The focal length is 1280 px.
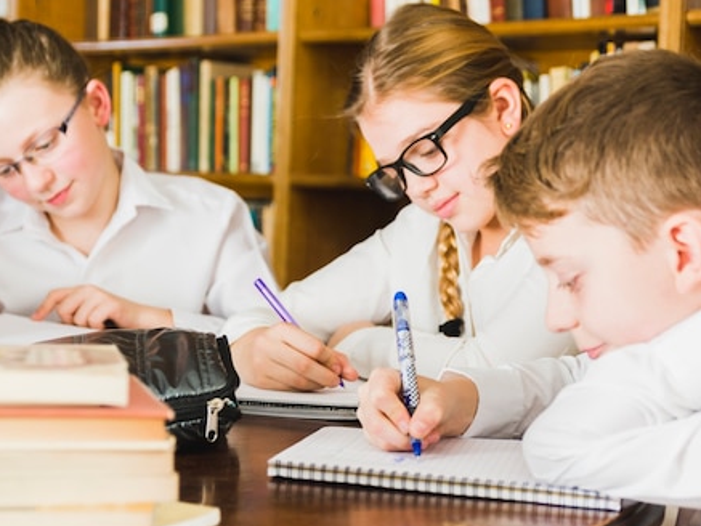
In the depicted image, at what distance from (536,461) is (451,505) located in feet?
0.32

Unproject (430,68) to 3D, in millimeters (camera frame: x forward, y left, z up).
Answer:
(1825, -114, 278)

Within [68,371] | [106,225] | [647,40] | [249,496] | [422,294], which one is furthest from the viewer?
[647,40]

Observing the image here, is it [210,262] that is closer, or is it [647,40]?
[210,262]

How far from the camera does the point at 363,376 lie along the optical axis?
184 centimetres

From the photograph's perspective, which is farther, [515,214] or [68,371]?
[515,214]

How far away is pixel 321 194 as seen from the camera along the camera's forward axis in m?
3.40

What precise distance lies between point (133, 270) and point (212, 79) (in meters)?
1.26

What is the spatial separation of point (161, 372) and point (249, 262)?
1.15 metres

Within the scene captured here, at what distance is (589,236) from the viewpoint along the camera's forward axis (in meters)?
1.14

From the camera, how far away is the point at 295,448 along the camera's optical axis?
1.18 m

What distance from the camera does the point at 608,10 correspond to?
9.41ft

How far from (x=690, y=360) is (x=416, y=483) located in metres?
0.26

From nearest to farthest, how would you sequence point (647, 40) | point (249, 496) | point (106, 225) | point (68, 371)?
point (68, 371), point (249, 496), point (106, 225), point (647, 40)

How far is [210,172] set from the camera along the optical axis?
11.6 ft

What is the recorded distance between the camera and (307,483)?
111 cm

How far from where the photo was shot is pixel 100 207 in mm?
2354

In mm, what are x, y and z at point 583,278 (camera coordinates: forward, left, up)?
(1148, -209, -14)

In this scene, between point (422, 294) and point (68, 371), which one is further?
point (422, 294)

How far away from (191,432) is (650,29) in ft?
6.25

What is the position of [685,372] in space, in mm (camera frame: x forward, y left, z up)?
(1093, -286, -94)

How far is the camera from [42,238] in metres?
2.35

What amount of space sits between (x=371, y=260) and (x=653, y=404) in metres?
1.04
